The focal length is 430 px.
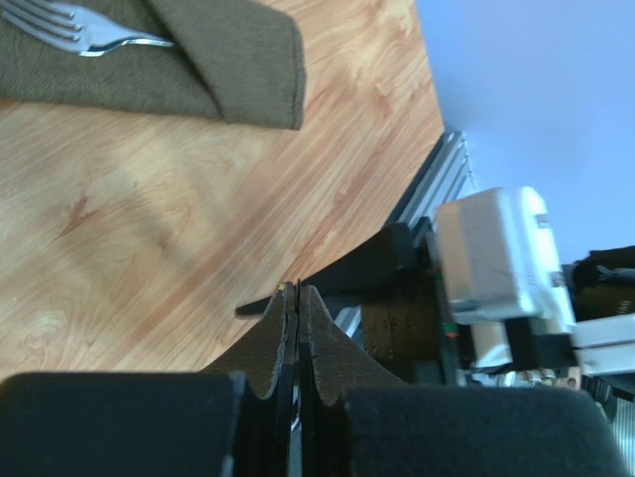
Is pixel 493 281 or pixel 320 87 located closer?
pixel 493 281

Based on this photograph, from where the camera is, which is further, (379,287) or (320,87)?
(320,87)

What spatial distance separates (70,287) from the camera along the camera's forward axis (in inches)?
8.46

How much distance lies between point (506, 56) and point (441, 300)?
1.739 ft

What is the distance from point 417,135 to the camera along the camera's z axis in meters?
0.564

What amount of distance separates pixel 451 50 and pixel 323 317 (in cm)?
60.6

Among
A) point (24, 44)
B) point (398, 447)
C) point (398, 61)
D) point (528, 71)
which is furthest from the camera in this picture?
point (528, 71)

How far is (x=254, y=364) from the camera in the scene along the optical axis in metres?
0.081

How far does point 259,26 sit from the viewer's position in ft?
0.947

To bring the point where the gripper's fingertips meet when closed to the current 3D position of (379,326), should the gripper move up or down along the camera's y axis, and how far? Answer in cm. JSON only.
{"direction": "down", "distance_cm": 2.3}

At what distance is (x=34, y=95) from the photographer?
18.3 centimetres

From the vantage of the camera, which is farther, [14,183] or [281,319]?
[14,183]

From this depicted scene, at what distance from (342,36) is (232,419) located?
0.442 m

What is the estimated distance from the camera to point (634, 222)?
0.653 meters

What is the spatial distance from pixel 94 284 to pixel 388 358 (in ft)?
0.517

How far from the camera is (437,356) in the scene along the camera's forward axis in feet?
0.583

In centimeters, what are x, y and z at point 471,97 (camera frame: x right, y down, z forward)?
(22.7, -20.8, 64.6)

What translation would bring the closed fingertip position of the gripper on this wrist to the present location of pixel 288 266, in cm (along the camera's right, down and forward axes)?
(-1.8, 0.3, 20.9)

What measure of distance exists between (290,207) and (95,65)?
184 millimetres

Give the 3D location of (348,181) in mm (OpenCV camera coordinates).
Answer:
(30, -57, 430)

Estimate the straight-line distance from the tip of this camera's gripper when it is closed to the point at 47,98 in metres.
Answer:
0.148

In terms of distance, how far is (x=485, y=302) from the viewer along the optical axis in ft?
0.453

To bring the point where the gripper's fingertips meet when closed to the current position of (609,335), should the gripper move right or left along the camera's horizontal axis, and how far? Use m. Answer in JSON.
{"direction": "right", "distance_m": 0.112}

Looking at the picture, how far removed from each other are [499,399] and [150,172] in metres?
0.252

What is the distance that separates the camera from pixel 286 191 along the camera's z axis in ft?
1.159

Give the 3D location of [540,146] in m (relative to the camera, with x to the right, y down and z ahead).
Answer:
(0.328, -0.136, 0.646)

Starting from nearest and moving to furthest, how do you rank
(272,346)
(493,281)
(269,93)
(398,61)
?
(272,346), (493,281), (269,93), (398,61)
